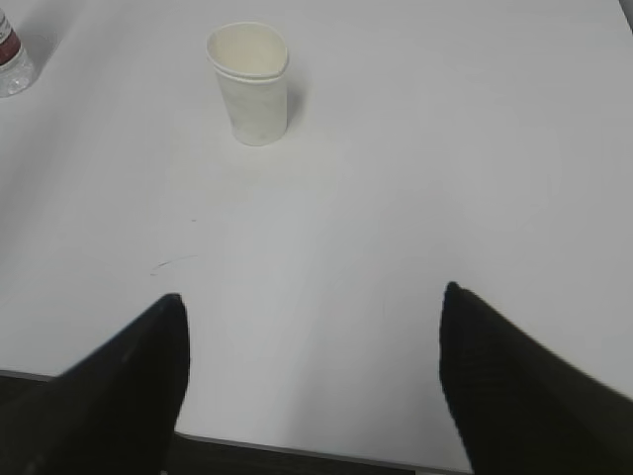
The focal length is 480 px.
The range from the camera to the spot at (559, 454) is 7.1 centimeters.
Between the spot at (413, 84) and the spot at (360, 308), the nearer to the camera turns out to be the spot at (360, 308).
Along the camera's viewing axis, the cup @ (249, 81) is 38.9 centimeters out.
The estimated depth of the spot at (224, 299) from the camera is 36.7 centimeters.
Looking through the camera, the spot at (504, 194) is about 42.4 centimeters away.
